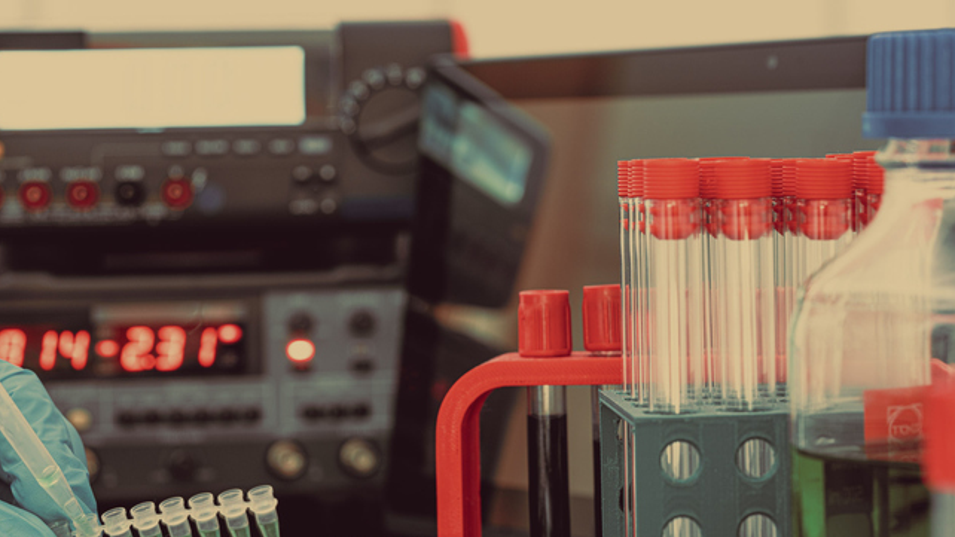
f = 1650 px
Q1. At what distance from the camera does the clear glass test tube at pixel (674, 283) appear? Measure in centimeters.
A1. 46.9 centimeters

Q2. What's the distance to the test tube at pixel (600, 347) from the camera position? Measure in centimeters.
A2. 52.3 centimeters

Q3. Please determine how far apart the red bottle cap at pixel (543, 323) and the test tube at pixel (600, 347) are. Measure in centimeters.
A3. 1.9 centimeters

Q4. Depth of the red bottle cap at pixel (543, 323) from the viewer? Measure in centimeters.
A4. 52.4 centimeters

